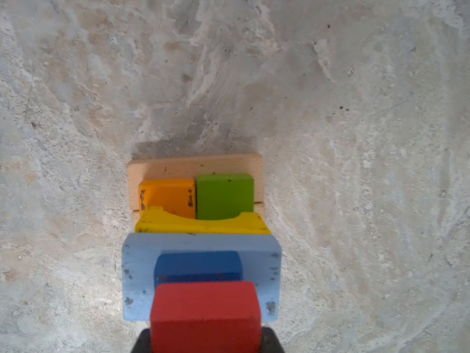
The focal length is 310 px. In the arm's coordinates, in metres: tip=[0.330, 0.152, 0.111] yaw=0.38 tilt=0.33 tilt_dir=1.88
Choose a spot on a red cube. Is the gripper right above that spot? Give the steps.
Red cube: pixel (207, 314)
Spot straight below the gripper: (205, 348)
Gap right in the image: about 0.001 m
Gap up in the image: about 0.016 m
Image right, in the arm's axes = (cos(yaw), sin(yaw)) = (cos(0.38), sin(0.38)) = (0.929, 0.371)
Image up, in the arm's axes = (-sin(yaw), cos(yaw)) = (-0.371, 0.929)
Move = gap right * image right + gap up * image up = 0.001 * (0.929, 0.371) + 0.016 * (-0.371, 0.929) = (-0.005, 0.015) m
Target = tip + move = (0.330, 0.152) + (-0.005, 0.015) = (0.325, 0.167) m
Length of the move = sqrt((-0.005)^2 + 0.015^2) = 0.016 m
Lined up (within 0.02 m)? 0.016 < 0.02, so yes
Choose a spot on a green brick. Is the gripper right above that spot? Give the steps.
Green brick: pixel (226, 193)
Spot straight below the gripper: (205, 348)
Gap right in the image: about 0.013 m
Gap up in the image: about 0.032 m
Image right, in the arm's axes = (cos(yaw), sin(yaw)) = (cos(0.38), sin(0.38)) = (0.929, 0.371)
Image up, in the arm's axes = (-sin(yaw), cos(yaw)) = (-0.371, 0.929)
Move = gap right * image right + gap up * image up = 0.013 * (0.929, 0.371) + 0.032 * (-0.371, 0.929) = (0.000, 0.035) m
Target = tip + move = (0.330, 0.152) + (0.000, 0.035) = (0.330, 0.187) m
Length of the move = sqrt(0.000^2 + 0.035^2) = 0.035 m
Lined up (within 0.02 m)? 0.035 >= 0.02, so no
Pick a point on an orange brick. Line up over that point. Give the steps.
Orange brick: pixel (171, 194)
Spot straight below the gripper: (205, 348)
Gap right in the image: about -0.016 m
Gap up in the image: about 0.031 m
Image right, in the arm's axes = (cos(yaw), sin(yaw)) = (cos(0.38), sin(0.38)) = (0.929, 0.371)
Image up, in the arm's axes = (-sin(yaw), cos(yaw)) = (-0.371, 0.929)
Move = gap right * image right + gap up * image up = -0.016 * (0.929, 0.371) + 0.031 * (-0.371, 0.929) = (-0.026, 0.023) m
Target = tip + move = (0.330, 0.152) + (-0.026, 0.023) = (0.304, 0.175) m
Length of the move = sqrt((-0.026)^2 + 0.023^2) = 0.035 m
Lined up before moving (within 0.02 m)? 0.035 >= 0.02, so no
